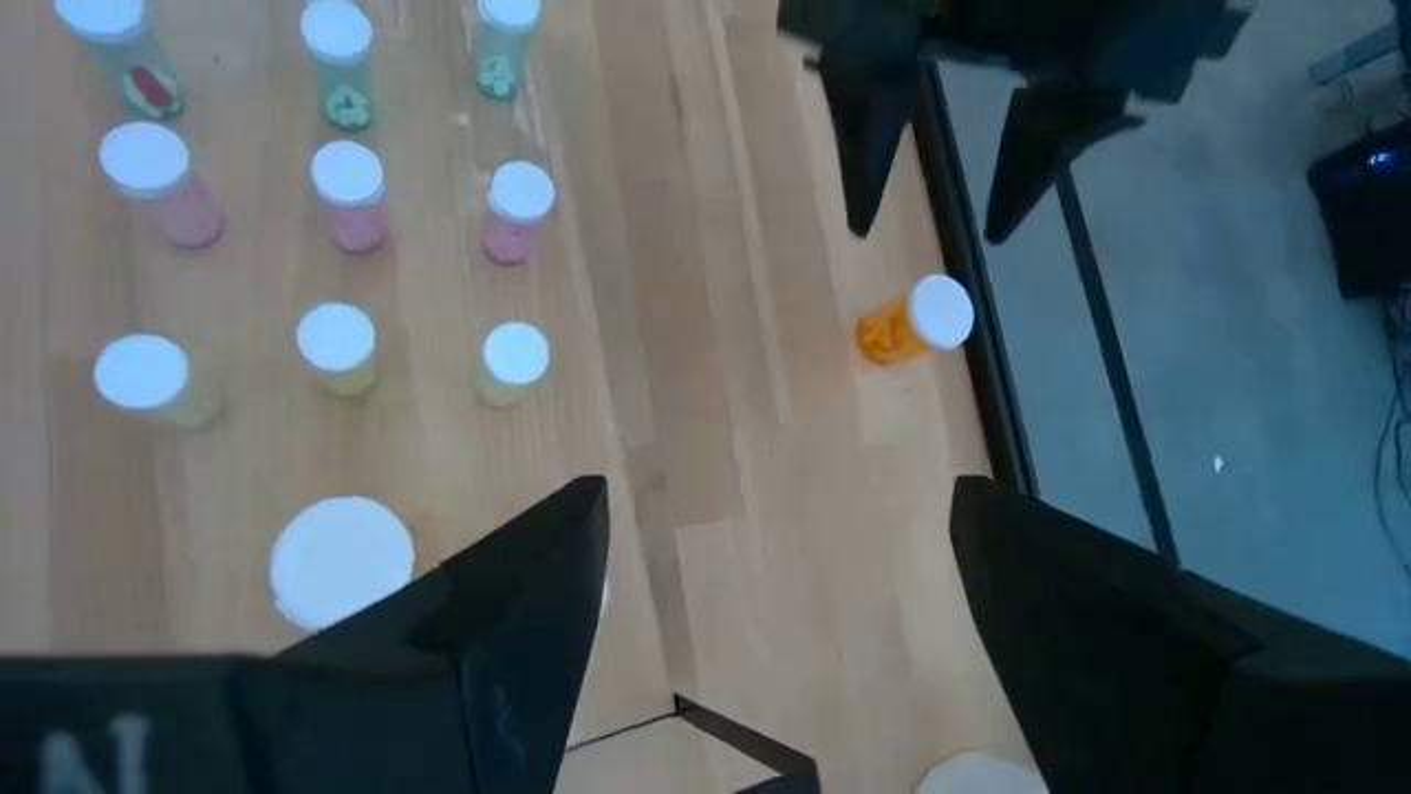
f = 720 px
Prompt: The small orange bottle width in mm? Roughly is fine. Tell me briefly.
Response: Somewhere near 36 millimetres.

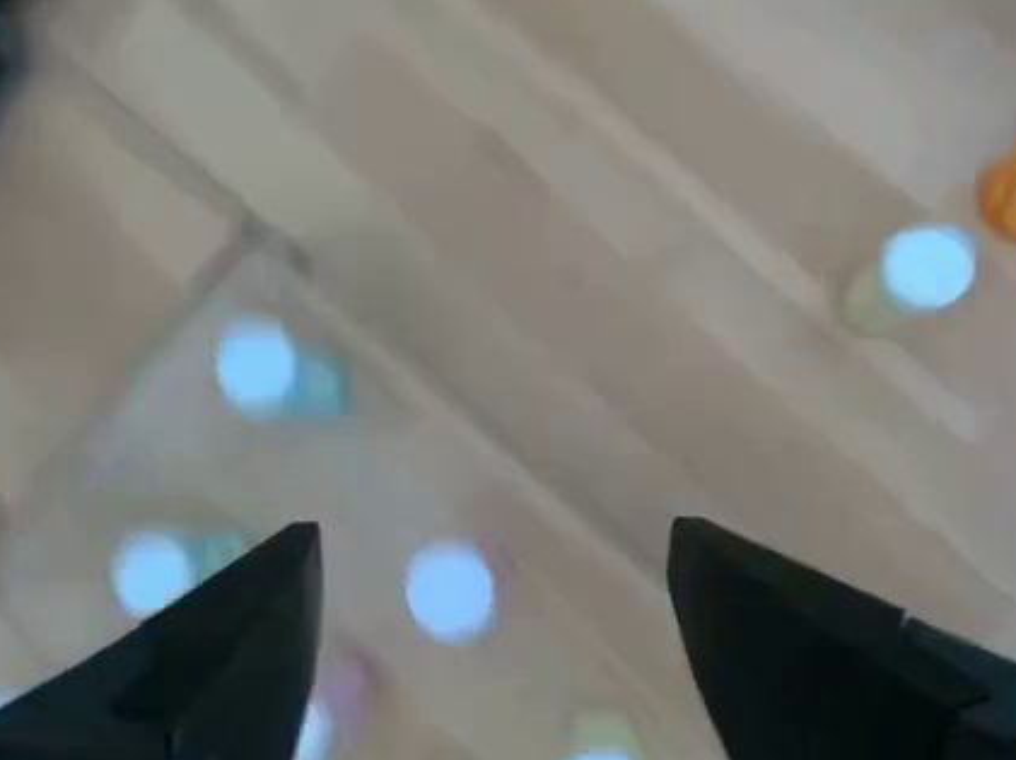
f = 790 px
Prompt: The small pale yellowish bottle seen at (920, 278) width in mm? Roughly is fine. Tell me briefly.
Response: Somewhere near 28 millimetres.

